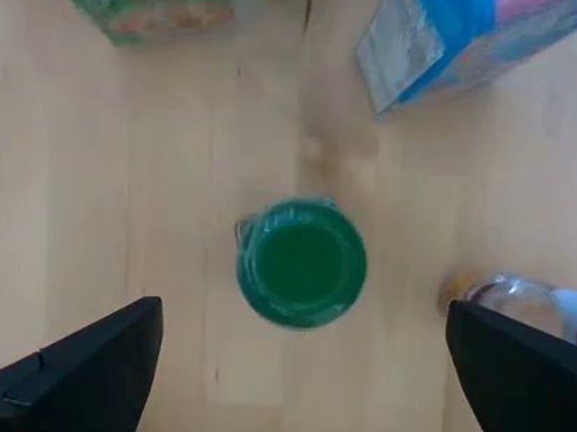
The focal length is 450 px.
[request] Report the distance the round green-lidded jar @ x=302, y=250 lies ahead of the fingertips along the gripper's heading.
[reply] 4.4 centimeters.
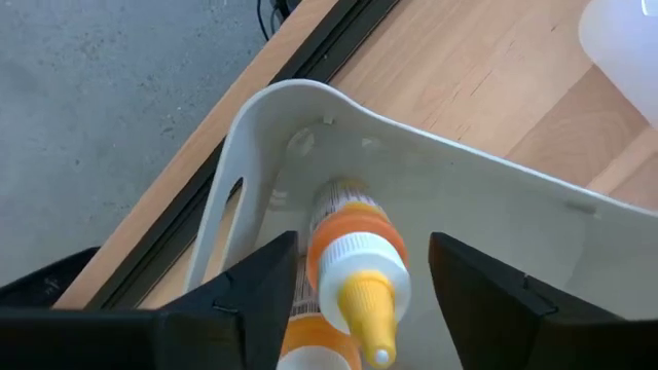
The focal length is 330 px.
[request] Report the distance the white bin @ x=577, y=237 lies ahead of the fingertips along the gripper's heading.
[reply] 7.0 centimeters.
